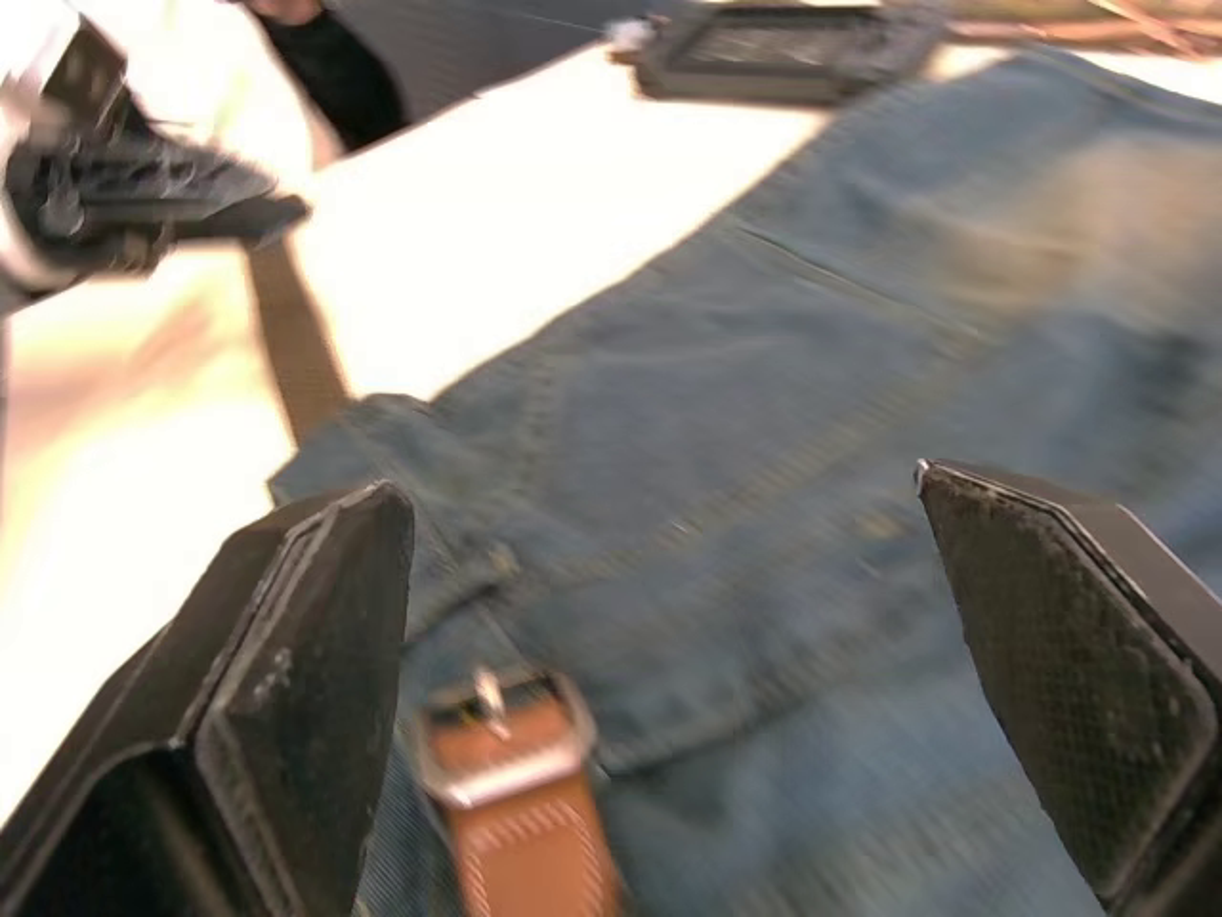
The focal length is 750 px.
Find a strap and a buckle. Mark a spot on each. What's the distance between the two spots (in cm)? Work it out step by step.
Strap: at (531, 858), depth: about 14.6 cm
Buckle: at (485, 705), depth: about 16.8 cm
Difference in the image plane: about 2.6 cm
Depth difference = 16.8 - 14.6 = 2.2 cm
Straight-line distance = sqrt(difference in the image plane^2 + depth difference^2) = sqrt(2.6^2 + 2.2^2) = 3.4 cm
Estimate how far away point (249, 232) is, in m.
0.345
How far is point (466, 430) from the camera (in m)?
0.301
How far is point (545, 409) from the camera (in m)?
0.300
